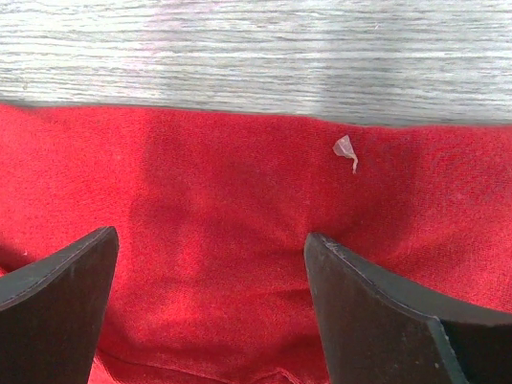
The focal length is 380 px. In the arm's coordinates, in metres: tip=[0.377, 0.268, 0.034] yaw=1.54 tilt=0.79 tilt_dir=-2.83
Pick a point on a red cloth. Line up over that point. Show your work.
Red cloth: at (212, 197)
Going straight down, the gripper lands at: (215, 237)
Offset right in the picture ≈ -0.002 m
Offset up in the picture ≈ 0.017 m
Picture right, in the arm's axes = (cos(yaw), sin(yaw)) = (cos(1.54), sin(1.54)) = (0.031, 1.000)
Picture up, in the arm's axes = (-sin(yaw), cos(yaw)) = (-1.000, 0.031)
Move = offset right × picture right + offset up × picture up = -0.002 × (0.031, 1.000) + 0.017 × (-1.000, 0.031) = (-0.017, -0.001) m
Target = tip + move = (0.377, 0.268) + (-0.017, -0.001) = (0.360, 0.267) m
Length of the move = √((-0.017)² + (-0.001)²) = 0.017 m
Lined up before the move (within 0.02 m)? 0.017 < 0.02, so yes
